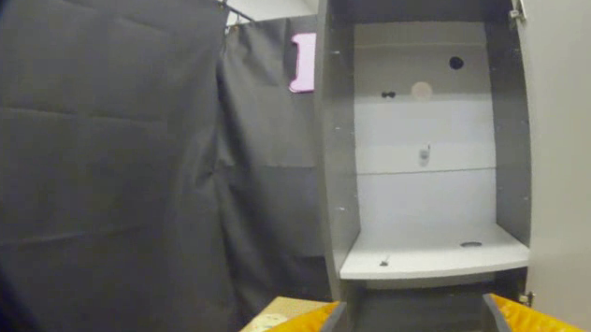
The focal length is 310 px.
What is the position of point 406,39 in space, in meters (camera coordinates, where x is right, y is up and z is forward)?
(0.272, 0.382, 0.686)

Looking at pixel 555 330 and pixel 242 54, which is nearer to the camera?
pixel 555 330

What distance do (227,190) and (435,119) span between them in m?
0.92

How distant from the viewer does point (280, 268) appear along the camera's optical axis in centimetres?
120.9

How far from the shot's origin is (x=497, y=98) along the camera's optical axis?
570 mm

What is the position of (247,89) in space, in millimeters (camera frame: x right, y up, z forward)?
(-240, 387, 1345)

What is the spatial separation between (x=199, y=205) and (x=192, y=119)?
0.44 m

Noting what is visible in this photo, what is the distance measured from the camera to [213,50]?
148.3 cm

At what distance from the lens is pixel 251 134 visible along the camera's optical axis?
1.30 meters

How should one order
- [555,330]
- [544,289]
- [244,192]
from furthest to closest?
[244,192]
[544,289]
[555,330]

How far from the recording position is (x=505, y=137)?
1.795 feet

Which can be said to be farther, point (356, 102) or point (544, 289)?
point (356, 102)

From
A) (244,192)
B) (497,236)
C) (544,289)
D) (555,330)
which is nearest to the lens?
(555,330)

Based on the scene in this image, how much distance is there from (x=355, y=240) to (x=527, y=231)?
0.39 meters

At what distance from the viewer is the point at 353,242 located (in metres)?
0.68

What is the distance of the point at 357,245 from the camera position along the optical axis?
2.169 feet

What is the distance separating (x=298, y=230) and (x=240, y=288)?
0.45 m

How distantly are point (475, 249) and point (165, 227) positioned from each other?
1107 millimetres

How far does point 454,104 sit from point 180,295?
4.189 ft

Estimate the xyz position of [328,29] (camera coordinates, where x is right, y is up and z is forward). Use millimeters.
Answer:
(47, 301, 533)

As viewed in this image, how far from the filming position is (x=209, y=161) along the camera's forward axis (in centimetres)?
135.4

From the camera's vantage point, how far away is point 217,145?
4.481 feet
